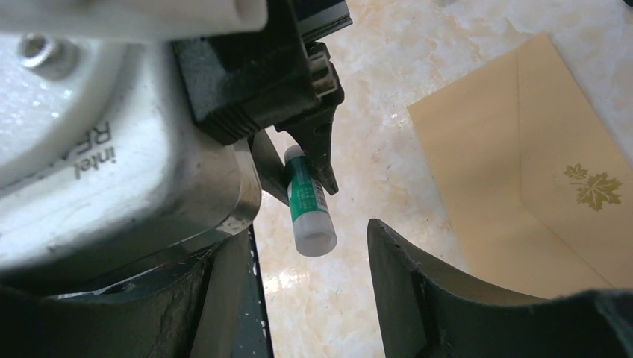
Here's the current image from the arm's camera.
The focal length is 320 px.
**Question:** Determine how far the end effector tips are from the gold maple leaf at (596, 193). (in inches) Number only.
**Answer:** 7.4

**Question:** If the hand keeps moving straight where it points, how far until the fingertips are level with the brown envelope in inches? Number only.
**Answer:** 2.6

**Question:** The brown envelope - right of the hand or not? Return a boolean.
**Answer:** true

